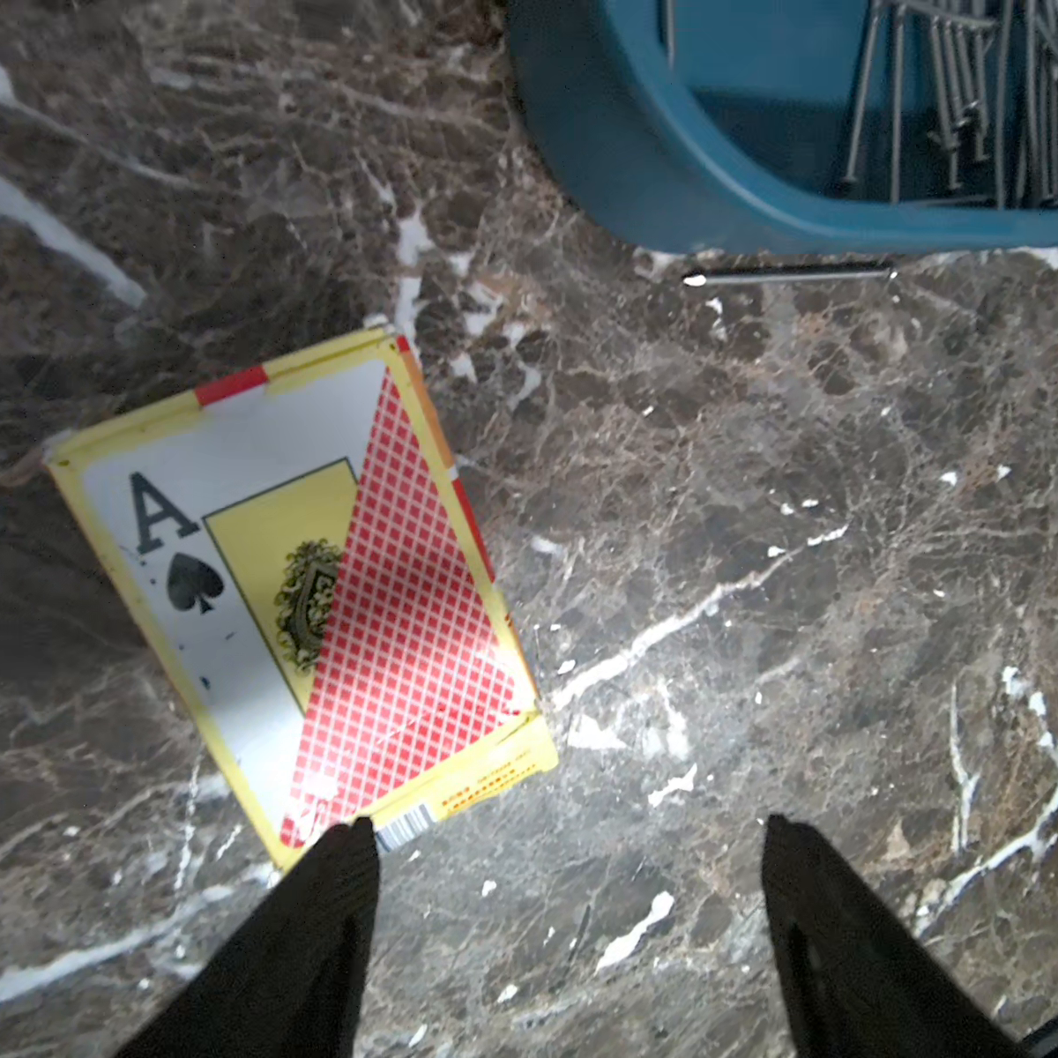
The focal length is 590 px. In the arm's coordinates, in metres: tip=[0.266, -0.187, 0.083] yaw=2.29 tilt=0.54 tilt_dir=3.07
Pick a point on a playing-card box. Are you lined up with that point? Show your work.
Playing-card box: pixel (267, 501)
Going straight down, the gripper lands at: (493, 721)
Offset right in the picture ~ -0.045 m
Offset up in the picture ~ 0.050 m
Picture right, in the arm's axes = (cos(yaw), sin(yaw)) = (cos(2.29), sin(2.29)) = (-0.659, 0.752)
Picture up, in the arm's axes = (-sin(yaw), cos(yaw)) = (-0.752, -0.659)
Move = offset right * picture right + offset up * picture up = -0.045 * (-0.659, 0.752) + 0.050 * (-0.752, -0.659) = (-0.008, -0.067) m
Goal = tip + move = (0.266, -0.187) + (-0.008, -0.067) = (0.258, -0.254) m
Length of the move = sqrt((-0.008)**2 + (-0.067)**2) = 0.067 m
Lined up (within 0.02 m)? 0.067 >= 0.02, so no
